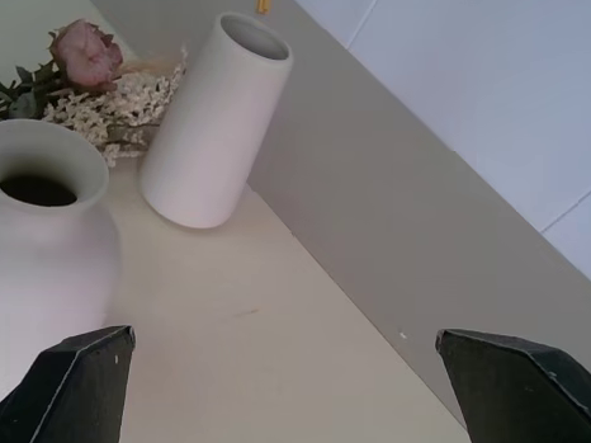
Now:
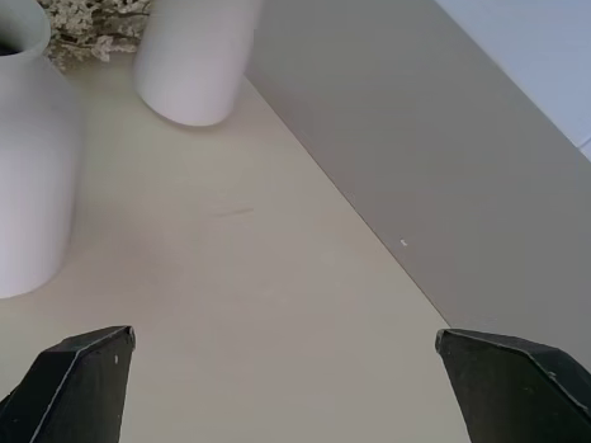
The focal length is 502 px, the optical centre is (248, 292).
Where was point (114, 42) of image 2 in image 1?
[121, 149]
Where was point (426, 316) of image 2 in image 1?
[425, 406]
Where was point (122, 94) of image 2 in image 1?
[126, 197]
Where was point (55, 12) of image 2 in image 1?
[70, 126]
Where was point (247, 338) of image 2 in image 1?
[263, 442]
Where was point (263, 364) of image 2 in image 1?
out of view
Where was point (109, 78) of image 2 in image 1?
[113, 181]
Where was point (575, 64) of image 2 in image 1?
[528, 160]
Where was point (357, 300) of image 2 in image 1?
[360, 394]
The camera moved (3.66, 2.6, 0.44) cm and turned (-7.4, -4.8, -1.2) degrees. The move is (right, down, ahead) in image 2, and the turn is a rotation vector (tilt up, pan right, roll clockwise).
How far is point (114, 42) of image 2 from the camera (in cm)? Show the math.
In image 1: (121, 149)
Lens distortion: small
Without the rotation = (121, 149) rotated by (7.4, 4.8, 1.2) degrees = (164, 77)
Disparity in x = 164 - 114 = 50 px
Pixels from centre = 164 - 248 = -84 px
Depth = (focal length · move right - pixels from centre · move ahead) / disparity = (502 · 3.66 - (-84) · 0.44) / 50 = (1837.32 - (-36.96)) / 50 = 1874.28 / 50 = 37.5 cm
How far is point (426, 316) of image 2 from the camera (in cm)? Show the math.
In image 1: (425, 406)
Lens distortion: small
Without the rotation = (425, 406) rotated by (7.4, 4.8, 1.2) degrees = (468, 346)
Disparity in x = 468 - 426 = 42 px
Pixels from centre = 468 - 248 = 220 px
Depth = (focal length · move right - pixels from centre · move ahead) / disparity = (502 · 3.66 - 220 · 0.44) / 42 = (1837.32 - 96.8) / 42 = 1740.52 / 42 = 41.4 cm
